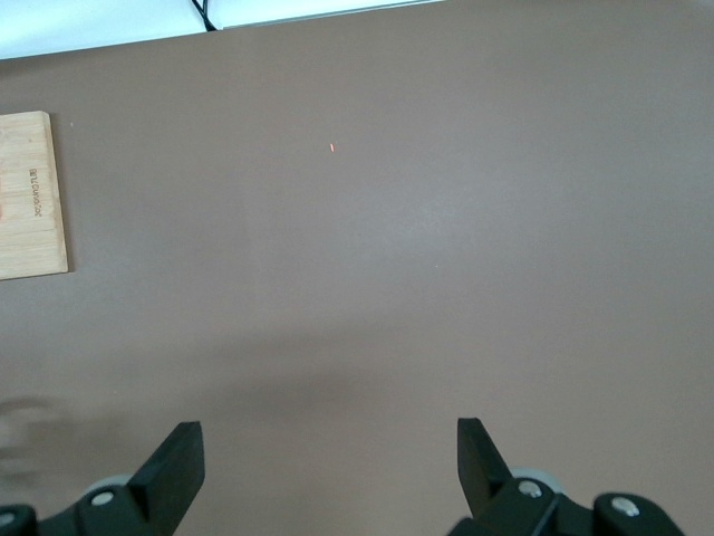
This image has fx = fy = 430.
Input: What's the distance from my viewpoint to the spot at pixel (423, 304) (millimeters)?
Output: 635 mm
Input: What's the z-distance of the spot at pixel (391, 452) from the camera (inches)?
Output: 25 in
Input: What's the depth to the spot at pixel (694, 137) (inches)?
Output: 24 in
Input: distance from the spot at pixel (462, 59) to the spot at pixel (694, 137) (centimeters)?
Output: 35 cm
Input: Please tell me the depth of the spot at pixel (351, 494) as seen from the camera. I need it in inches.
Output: 25 in
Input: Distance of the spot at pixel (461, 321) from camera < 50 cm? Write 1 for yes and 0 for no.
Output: 0
